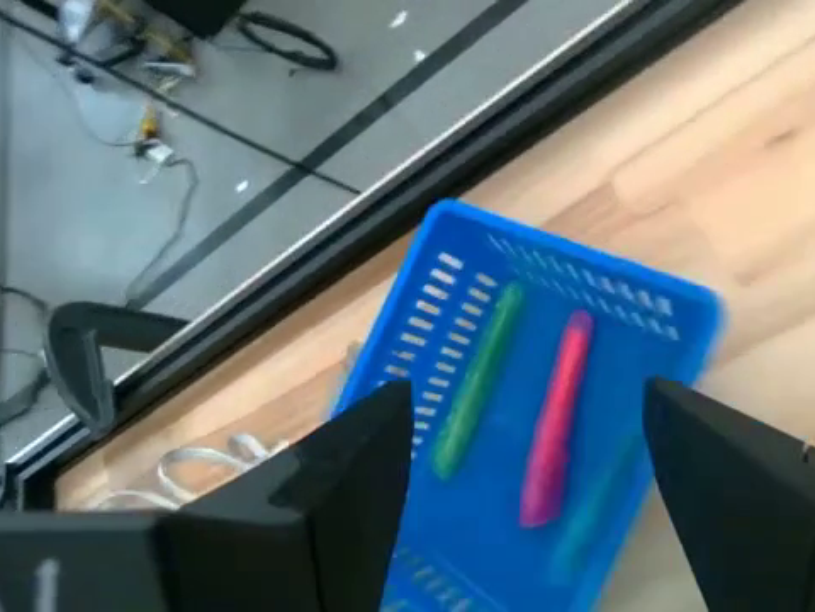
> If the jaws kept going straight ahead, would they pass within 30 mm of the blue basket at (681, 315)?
nope
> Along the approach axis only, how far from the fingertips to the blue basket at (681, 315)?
around 68 mm
